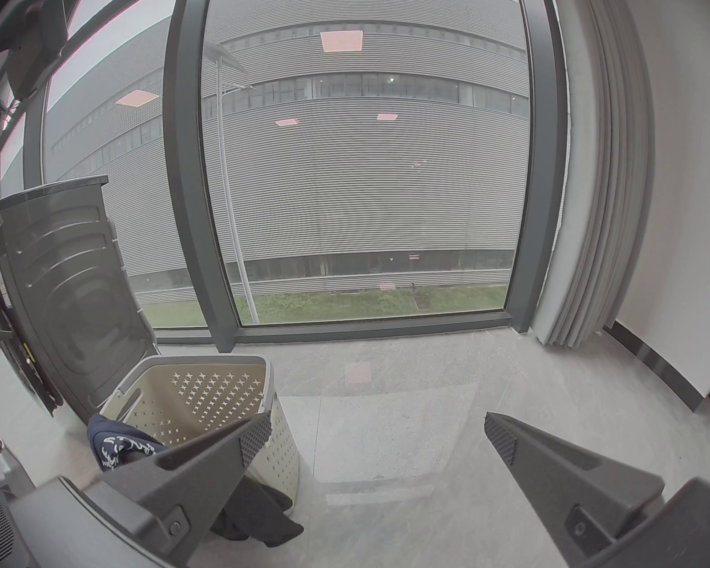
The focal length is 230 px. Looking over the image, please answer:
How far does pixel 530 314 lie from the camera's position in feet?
3.144

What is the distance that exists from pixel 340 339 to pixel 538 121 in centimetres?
136.2

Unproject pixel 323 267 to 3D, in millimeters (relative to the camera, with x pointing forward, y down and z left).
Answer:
(1033, -76, 140)

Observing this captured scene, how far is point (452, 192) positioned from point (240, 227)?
92.1cm

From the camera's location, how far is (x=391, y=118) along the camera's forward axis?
2.595ft

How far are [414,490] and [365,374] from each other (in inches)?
18.34

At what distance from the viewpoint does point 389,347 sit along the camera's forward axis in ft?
3.312

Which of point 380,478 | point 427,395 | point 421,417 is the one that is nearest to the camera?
point 380,478

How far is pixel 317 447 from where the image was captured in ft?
1.922

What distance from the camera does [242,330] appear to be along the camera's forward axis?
1.110 metres

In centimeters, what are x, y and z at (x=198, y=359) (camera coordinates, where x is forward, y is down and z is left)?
(46.7, 16.9, 36.8)

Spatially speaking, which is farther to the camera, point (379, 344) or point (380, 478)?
point (379, 344)

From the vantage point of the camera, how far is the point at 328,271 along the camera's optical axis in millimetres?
1042

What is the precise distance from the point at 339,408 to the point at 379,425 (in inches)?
5.88

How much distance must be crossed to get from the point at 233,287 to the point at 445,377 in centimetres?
102.9

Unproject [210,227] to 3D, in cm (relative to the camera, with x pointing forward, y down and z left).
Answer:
(91.7, -25.1, 63.0)

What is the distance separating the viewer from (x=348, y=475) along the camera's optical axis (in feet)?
1.644

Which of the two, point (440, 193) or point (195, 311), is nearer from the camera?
point (440, 193)

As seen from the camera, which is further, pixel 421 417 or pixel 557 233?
pixel 557 233

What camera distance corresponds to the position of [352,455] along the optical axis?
1.828ft

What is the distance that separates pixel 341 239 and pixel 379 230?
6.53 inches

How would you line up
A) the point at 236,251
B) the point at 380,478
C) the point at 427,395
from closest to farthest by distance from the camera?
the point at 380,478 < the point at 427,395 < the point at 236,251

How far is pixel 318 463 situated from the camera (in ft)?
1.762
